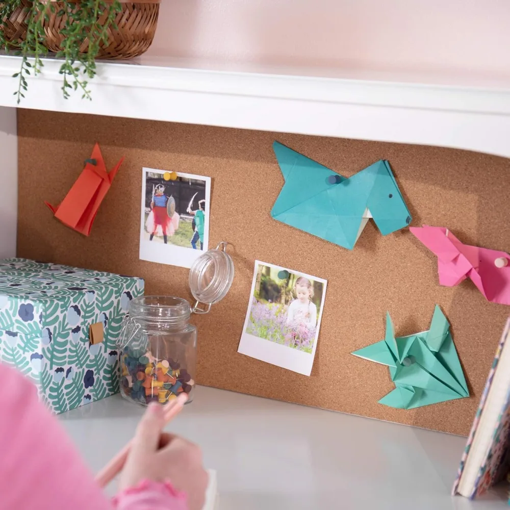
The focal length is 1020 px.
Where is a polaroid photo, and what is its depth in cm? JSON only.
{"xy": [283, 317], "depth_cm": 114.7}
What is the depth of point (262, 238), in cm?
114.2
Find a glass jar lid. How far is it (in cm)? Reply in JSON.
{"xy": [211, 277], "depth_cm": 115.9}
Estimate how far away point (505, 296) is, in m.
1.044
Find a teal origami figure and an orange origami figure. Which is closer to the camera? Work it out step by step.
Teal origami figure: at (337, 199), depth ≈ 109.7 cm
Orange origami figure: at (86, 194), depth ≈ 121.2 cm
Comparison: 109.7 < 121.2
Answer: teal origami figure
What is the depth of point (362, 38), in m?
1.052
